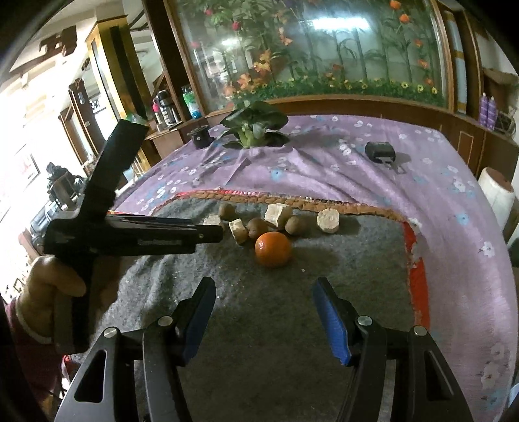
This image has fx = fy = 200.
width of the orange located at (272, 249) = 3.4 cm
shallower of the black cylinder located at (201, 136) and the grey mat located at (324, 269) = the grey mat
estimated 3D distance, the grey mat located at (324, 269) to the purple flowered cloth located at (324, 169) = 18.8 cm
depth to the leafy green vegetable located at (253, 125) = 38.0 cm
the orange located at (272, 249) → the leafy green vegetable located at (253, 125) length = 31.5 cm
